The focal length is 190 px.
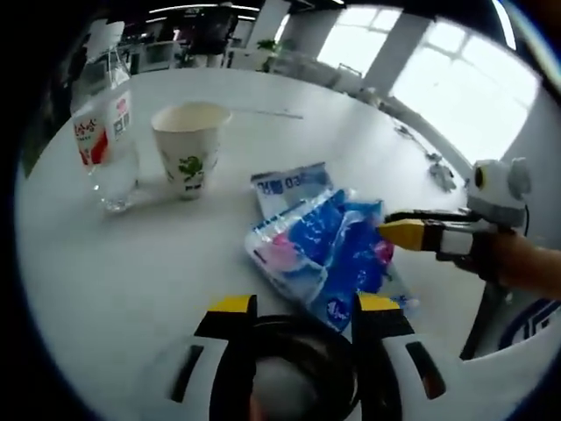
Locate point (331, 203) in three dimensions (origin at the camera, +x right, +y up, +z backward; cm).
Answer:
(3.6, 1.5, -20.0)

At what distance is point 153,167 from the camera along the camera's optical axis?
0.561ft

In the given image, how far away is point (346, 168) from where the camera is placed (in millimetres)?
312

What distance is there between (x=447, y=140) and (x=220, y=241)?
7.892ft

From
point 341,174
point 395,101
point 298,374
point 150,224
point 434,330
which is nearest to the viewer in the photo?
point 298,374

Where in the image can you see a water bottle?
(101,132)

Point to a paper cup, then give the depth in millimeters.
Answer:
[188,149], 120 millimeters

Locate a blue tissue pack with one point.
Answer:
(329, 250)

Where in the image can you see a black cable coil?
(294, 346)

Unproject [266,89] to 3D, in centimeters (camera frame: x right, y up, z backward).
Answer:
(-10.7, 41.7, -49.9)

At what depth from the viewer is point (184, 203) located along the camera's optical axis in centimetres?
16.1

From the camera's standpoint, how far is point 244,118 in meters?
0.310

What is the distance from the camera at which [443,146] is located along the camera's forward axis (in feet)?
5.156

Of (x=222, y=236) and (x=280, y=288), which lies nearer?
(x=280, y=288)

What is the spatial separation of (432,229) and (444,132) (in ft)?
7.826

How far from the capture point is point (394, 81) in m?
1.851

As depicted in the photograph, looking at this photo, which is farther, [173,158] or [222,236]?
[222,236]

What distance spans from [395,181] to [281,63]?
2.865 metres

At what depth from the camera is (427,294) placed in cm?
19.5

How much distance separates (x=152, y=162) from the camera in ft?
0.573

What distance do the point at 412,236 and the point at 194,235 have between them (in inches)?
7.36
